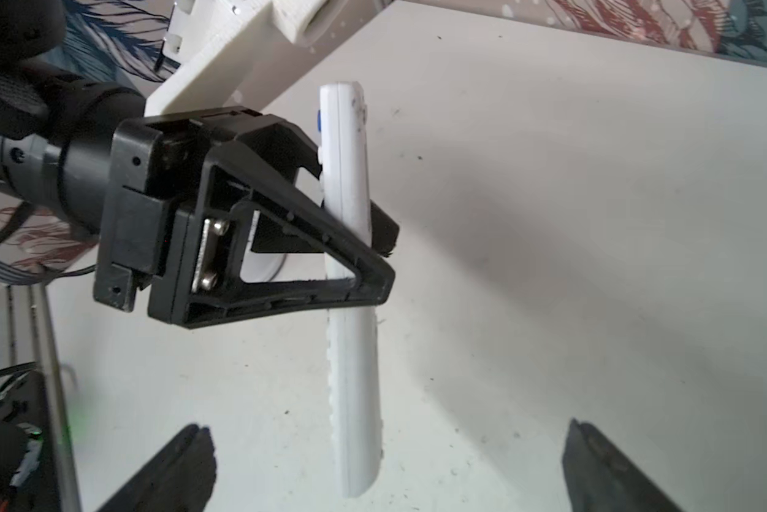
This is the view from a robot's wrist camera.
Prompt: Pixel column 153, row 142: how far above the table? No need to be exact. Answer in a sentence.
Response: Pixel column 153, row 142 is 26 centimetres above the table.

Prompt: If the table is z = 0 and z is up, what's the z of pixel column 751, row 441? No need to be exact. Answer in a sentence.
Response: Measured up from the table, pixel column 751, row 441 is at 0 centimetres.

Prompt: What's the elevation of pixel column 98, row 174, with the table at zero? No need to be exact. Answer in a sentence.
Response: Relative to the table, the height of pixel column 98, row 174 is 25 centimetres.

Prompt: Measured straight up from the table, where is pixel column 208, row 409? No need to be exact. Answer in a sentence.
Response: Pixel column 208, row 409 is 0 centimetres above the table.

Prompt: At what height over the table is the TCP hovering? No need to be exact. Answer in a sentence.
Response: The fingertips are 22 centimetres off the table.

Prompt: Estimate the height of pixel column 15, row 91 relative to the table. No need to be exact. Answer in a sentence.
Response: Pixel column 15, row 91 is 28 centimetres above the table.

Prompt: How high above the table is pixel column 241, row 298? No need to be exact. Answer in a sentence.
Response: Pixel column 241, row 298 is 20 centimetres above the table.

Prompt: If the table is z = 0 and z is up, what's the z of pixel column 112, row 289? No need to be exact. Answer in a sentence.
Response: Measured up from the table, pixel column 112, row 289 is at 23 centimetres.

